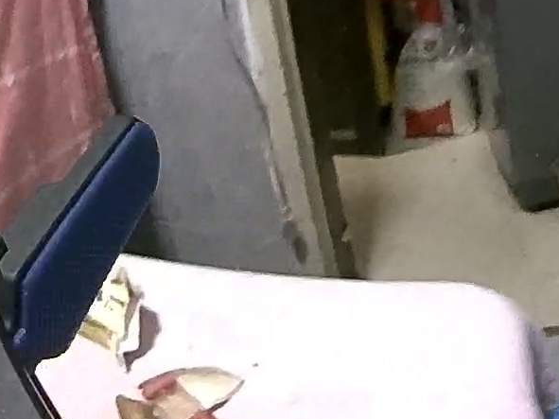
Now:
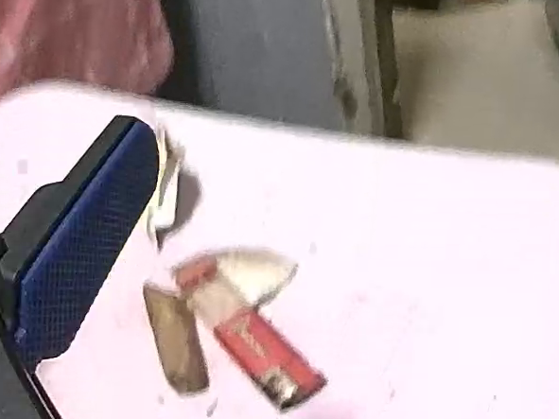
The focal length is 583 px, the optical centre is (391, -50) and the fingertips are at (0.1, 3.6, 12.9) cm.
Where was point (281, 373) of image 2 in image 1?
out of view
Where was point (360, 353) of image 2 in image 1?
out of view
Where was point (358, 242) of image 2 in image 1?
[294, 359]
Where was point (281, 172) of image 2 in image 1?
[227, 307]
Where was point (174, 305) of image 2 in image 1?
[142, 411]
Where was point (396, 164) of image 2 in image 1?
[328, 293]
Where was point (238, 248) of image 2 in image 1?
[193, 368]
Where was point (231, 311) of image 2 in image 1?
[189, 414]
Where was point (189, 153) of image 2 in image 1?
[148, 295]
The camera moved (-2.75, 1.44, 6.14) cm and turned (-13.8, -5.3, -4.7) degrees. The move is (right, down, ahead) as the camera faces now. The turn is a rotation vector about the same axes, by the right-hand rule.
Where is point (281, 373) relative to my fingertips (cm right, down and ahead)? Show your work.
Same point in image 1: out of view, so can't triangulate
Estimated depth ≈ 17.4 cm
Right of the camera ≈ -4.2 cm
Down from the camera ≈ 16.0 cm
From the fingertips = (right, down, depth) − fingertips = (-4.2, 16.0, 17.4) − (0.1, 3.6, 12.9) = (-4.3, 12.4, 4.5) cm
Would closing now pinch that exact spot? no
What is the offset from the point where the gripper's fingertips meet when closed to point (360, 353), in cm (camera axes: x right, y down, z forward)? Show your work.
Same point in image 1: out of view, so can't triangulate
Estimated depth ≈ 19.2 cm
Right of the camera ≈ -1.2 cm
Down from the camera ≈ 16.1 cm
From the fingertips = (right, down, depth) − fingertips = (-1.2, 16.1, 19.2) − (0.1, 3.6, 12.9) = (-1.3, 12.5, 6.3) cm
Would closing now pinch that exact spot? no
